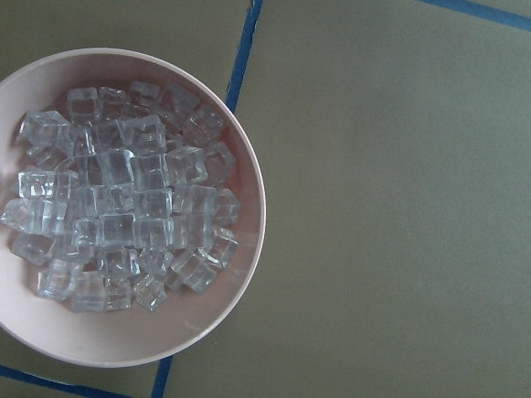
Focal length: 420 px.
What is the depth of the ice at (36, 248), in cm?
30.4
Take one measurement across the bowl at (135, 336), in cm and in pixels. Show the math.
True size ≈ 20.4 cm
Edge pixels: (105, 48), (105, 366)
Size in pixels = 366 − 48 = 318 px
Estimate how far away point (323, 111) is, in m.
0.35
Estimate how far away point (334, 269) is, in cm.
36.6
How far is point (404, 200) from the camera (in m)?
0.36
